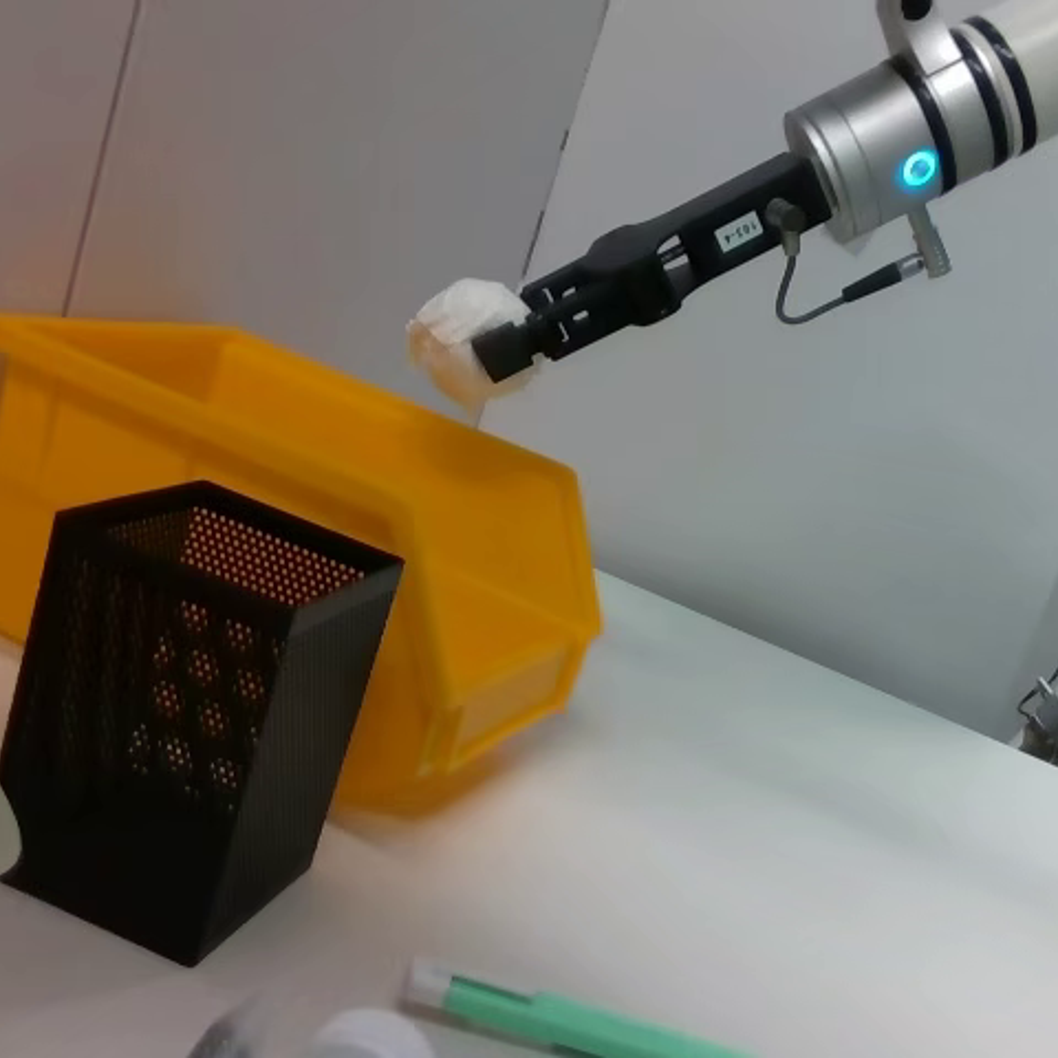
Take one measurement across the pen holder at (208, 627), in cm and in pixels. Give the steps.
Actual size ≈ 13.1 cm
Edges: (109, 928), (244, 497)
Size in pixels = √((244 - 109)² + (928 - 497)²) = 452 px
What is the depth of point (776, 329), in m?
0.877
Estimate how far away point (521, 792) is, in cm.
54.6
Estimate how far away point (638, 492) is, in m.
0.917
